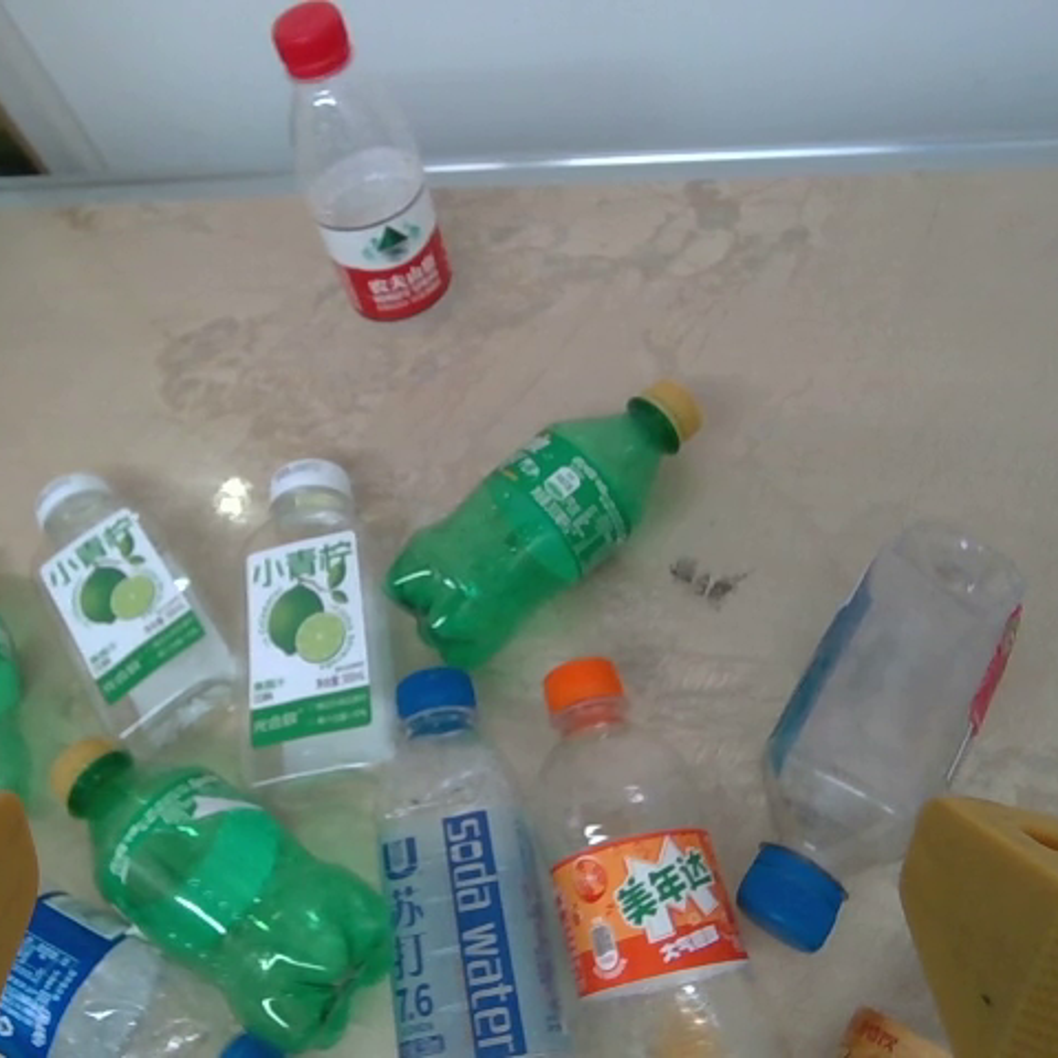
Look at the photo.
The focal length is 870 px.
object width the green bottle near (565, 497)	5.7 centimetres.
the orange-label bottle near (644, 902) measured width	5.3 centimetres.
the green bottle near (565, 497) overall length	15.9 centimetres.
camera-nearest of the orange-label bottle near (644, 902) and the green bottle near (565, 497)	The orange-label bottle.
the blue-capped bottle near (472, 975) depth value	27.5 centimetres.
